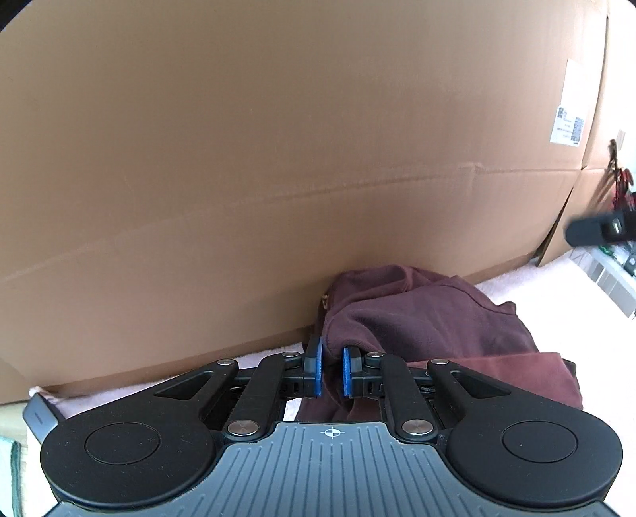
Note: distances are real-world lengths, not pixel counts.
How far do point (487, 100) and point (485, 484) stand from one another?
9.80 inches

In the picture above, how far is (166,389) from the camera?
0.08 metres

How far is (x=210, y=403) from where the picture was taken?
7.3cm

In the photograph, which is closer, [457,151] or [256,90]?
[256,90]

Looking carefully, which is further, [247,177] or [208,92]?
[247,177]

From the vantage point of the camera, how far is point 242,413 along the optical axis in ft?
0.23

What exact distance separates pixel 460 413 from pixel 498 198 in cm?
27.5

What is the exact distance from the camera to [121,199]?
0.493 feet

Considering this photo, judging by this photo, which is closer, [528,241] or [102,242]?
[102,242]

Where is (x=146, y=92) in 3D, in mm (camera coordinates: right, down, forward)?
(-96, -99, 116)

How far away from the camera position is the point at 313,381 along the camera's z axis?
0.317 ft

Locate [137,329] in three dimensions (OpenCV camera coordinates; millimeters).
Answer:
(-162, 44, 218)

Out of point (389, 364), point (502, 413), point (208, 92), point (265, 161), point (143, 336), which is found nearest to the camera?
point (502, 413)

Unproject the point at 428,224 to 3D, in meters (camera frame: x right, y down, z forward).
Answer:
(0.093, -0.048, 0.257)

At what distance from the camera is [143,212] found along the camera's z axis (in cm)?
16.3

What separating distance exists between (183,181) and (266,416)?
0.491 feet

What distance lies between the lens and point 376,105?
0.17 meters

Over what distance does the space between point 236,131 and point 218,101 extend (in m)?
0.02

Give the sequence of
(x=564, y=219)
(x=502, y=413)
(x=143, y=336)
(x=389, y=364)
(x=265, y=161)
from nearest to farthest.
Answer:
(x=502, y=413)
(x=389, y=364)
(x=265, y=161)
(x=143, y=336)
(x=564, y=219)

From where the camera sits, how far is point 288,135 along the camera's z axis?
6.50 inches

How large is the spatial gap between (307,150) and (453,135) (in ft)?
0.39

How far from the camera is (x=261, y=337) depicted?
11.08 inches

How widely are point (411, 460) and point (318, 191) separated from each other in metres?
0.18
